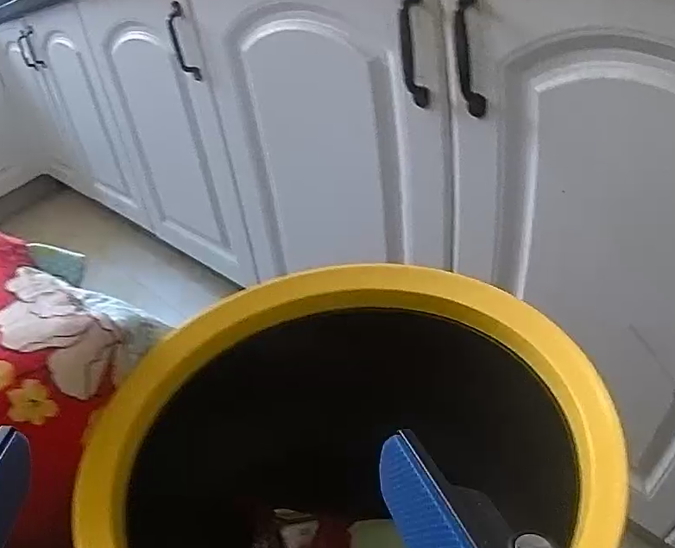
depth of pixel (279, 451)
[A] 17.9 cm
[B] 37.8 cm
[B] 37.8 cm
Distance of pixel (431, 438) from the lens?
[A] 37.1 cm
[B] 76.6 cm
[A] 37.1 cm
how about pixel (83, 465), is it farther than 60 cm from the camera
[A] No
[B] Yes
[A] No
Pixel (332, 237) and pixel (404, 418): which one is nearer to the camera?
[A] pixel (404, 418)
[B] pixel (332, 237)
[A] pixel (404, 418)
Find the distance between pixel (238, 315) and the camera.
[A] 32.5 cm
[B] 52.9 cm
[A] 32.5 cm
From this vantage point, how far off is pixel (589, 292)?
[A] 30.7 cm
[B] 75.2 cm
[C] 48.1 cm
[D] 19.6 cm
[C] 48.1 cm
